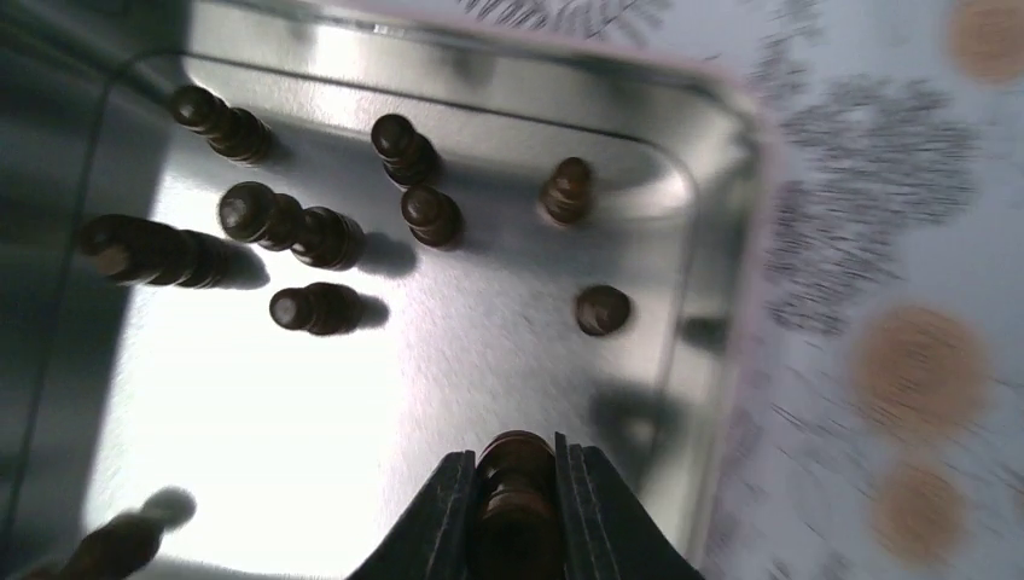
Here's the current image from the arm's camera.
Question: Quick one: the dark brown pawn at column 318, row 308 or the shiny metal tray at column 289, row 423, which is farther out from the camera?
Answer: the shiny metal tray

Question: Looking at the dark brown pawn at column 318, row 308, how wide is it?
Answer: 1.4cm

